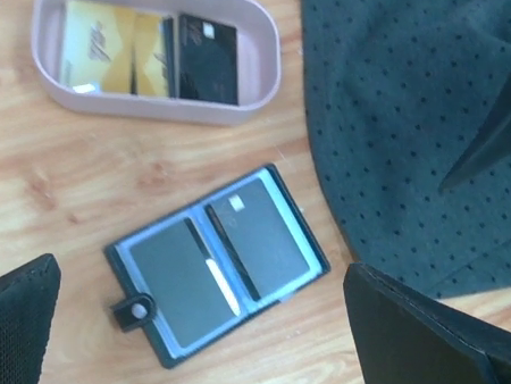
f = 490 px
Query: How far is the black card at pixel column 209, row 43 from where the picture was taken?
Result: 16.3 in
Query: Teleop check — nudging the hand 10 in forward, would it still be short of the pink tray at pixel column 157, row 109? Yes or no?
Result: no
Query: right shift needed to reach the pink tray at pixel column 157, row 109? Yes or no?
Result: no
